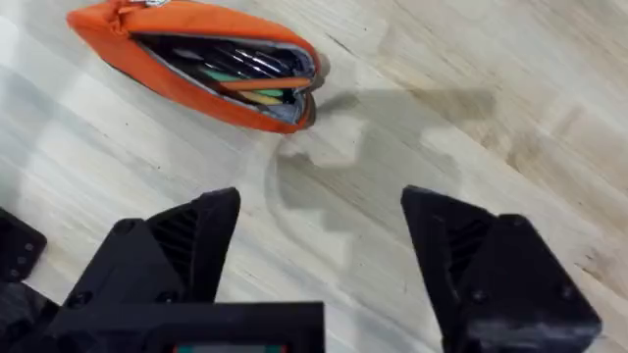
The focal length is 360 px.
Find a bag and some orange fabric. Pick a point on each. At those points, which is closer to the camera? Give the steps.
Bag: at (217, 58), depth ~ 33.2 cm
Orange fabric: at (103, 23), depth ~ 28.7 cm
Depths: 28.7 < 33.2
Closer to the camera: orange fabric
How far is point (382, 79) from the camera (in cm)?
37.7
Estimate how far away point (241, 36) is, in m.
0.284
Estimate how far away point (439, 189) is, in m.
0.394
